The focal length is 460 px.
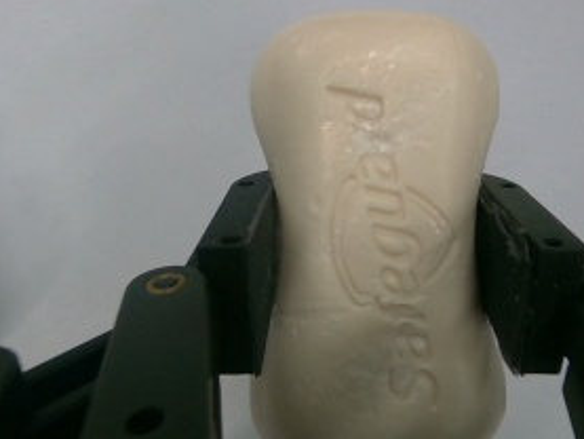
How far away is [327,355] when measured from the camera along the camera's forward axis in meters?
0.089

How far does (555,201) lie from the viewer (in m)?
0.175

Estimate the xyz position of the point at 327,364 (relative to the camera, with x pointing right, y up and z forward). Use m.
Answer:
(0.007, -0.028, 0.089)

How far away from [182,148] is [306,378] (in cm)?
12.2

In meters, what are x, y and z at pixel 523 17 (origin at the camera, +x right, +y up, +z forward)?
(0.103, 0.090, 0.192)

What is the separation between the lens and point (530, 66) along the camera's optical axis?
18.8cm

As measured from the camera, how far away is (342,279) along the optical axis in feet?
0.298

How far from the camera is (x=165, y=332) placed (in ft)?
0.217

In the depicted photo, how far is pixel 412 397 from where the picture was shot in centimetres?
8.6

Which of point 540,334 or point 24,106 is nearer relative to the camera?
point 540,334

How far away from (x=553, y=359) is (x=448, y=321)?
0.79 inches

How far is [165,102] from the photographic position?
0.627 feet

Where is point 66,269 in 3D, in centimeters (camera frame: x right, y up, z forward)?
(-8.2, -1.8, 17.8)

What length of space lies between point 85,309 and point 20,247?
3.4 cm

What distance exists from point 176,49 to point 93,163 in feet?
0.188

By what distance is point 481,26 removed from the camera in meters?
0.192

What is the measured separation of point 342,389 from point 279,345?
1.6 cm

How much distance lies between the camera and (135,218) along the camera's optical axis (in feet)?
0.595

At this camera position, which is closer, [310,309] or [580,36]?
[310,309]

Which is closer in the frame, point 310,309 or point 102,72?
point 310,309

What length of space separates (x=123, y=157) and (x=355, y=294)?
0.130m
